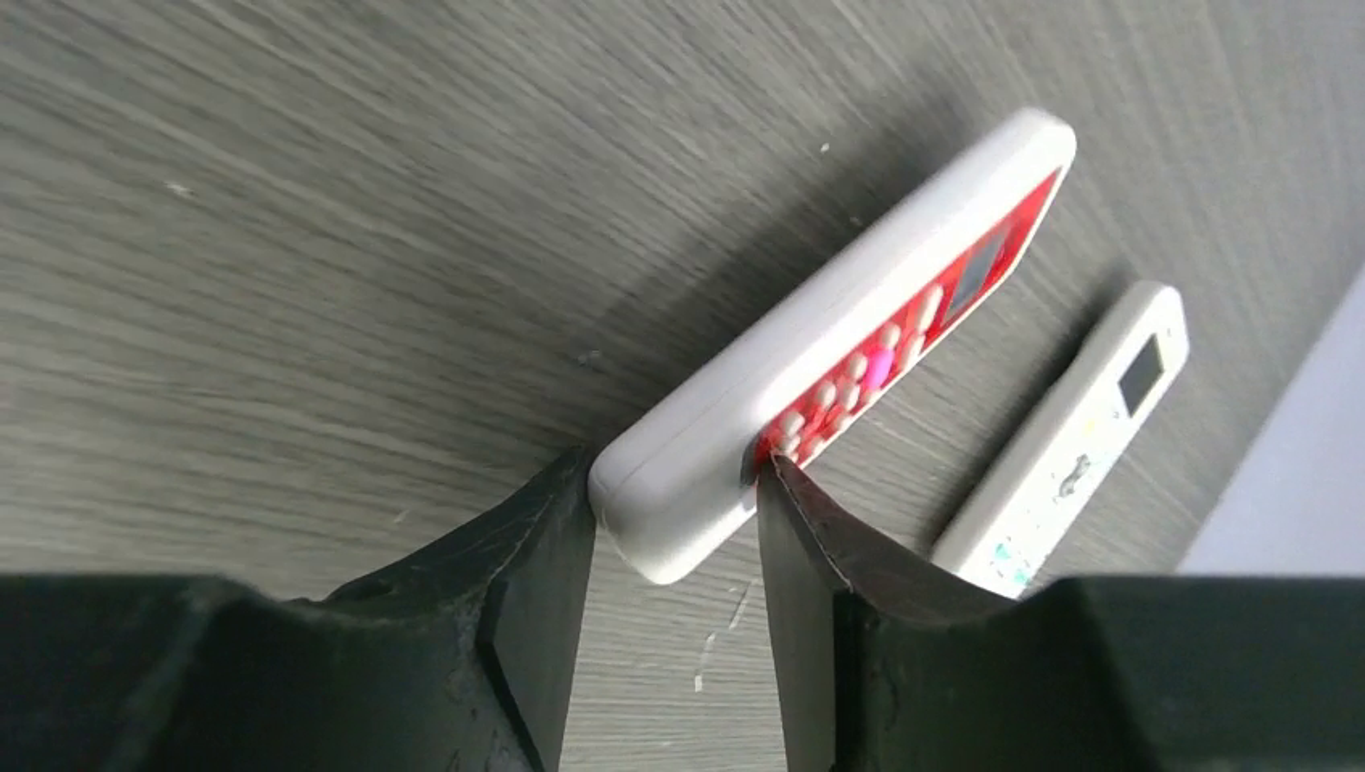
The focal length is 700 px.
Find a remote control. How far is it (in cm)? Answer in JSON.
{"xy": [775, 398], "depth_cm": 13.5}
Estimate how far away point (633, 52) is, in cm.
12.8
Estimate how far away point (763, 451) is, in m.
0.142
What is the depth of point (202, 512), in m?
0.114
